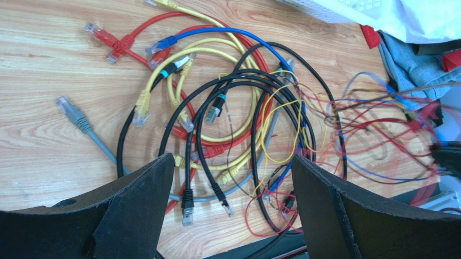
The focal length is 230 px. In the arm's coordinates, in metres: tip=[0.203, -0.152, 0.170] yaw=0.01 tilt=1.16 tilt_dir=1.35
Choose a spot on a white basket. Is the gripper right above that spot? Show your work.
White basket: pixel (349, 14)
Going straight down, the gripper lands at: (172, 172)
Offset right in the image ≈ 0.243 m
Offset up in the image ≈ 0.254 m
Image right, in the arm's axes = (cos(yaw), sin(yaw)) = (cos(0.01), sin(0.01)) = (1.000, 0.010)
Image up, in the arm's axes = (-sin(yaw), cos(yaw)) = (-0.010, 1.000)
Move = offset right × image right + offset up × image up = 0.243 × (1.000, 0.010) + 0.254 × (-0.010, 1.000) = (0.240, 0.256) m
Target = tip + move = (0.203, -0.152) + (0.240, 0.256) = (0.443, 0.104) m
Distance to move = √(0.240² + 0.256²) = 0.351 m
Lined up (within 0.02 m)? 0.351 ≥ 0.02, so no
